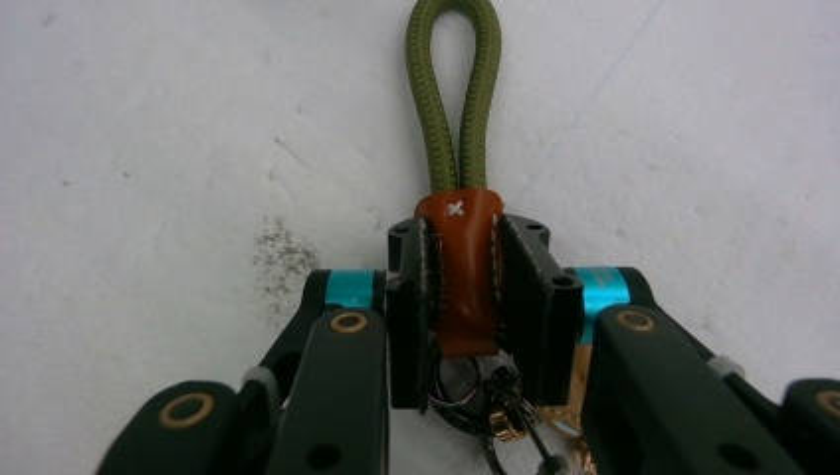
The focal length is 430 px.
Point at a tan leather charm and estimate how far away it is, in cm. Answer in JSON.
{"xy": [462, 212], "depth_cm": 8.7}
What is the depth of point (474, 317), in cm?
8.4
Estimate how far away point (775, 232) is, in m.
0.112
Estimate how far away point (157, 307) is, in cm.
11.3
